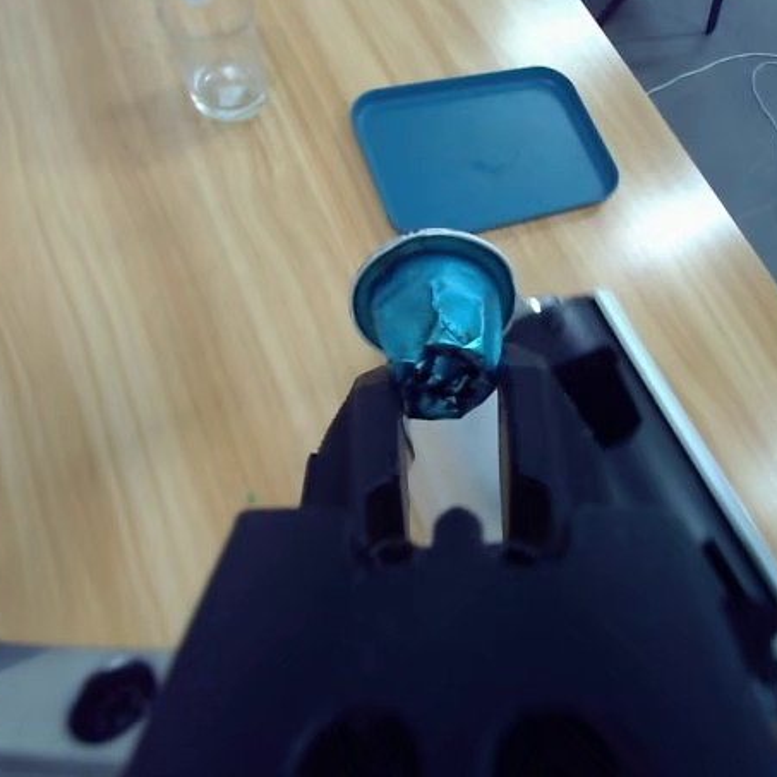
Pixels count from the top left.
The way the blue tray @ (481, 151) must go, vertically in the frame, to land at the blue coffee capsule is down.
Relative to the blue coffee capsule, the blue tray @ (481, 151) in camera depth is farther.
